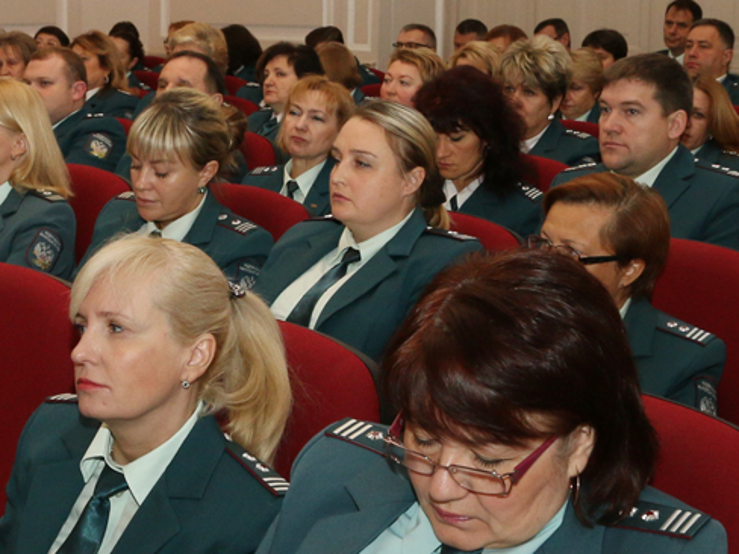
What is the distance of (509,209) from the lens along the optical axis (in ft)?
14.0

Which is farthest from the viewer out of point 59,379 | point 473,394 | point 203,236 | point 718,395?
point 203,236

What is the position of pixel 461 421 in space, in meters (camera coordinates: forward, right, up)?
(1.44, 0.09, -0.14)

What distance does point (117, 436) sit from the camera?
196 cm

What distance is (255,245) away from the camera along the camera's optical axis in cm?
375

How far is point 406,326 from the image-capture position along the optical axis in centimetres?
159

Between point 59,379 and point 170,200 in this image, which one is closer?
point 59,379

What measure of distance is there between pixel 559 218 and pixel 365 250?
782 millimetres

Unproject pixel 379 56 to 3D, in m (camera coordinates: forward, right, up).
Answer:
(10.03, 0.07, 1.44)

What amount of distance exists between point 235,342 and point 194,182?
5.90 ft

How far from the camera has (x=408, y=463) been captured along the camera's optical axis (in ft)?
4.90

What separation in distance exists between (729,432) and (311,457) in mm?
465

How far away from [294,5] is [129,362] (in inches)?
349

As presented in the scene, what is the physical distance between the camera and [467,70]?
423cm

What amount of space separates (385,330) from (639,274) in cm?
72

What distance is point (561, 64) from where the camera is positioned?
5.72 m

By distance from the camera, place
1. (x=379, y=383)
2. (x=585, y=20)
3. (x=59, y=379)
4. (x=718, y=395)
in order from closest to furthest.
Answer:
(x=379, y=383)
(x=59, y=379)
(x=718, y=395)
(x=585, y=20)

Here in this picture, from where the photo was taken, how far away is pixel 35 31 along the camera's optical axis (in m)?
11.2

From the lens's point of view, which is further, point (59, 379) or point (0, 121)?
point (0, 121)

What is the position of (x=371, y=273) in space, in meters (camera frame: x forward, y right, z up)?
(3.23, 0.01, 0.01)

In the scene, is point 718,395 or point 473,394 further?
point 718,395

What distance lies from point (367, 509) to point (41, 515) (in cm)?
53

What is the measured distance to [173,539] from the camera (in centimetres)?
183
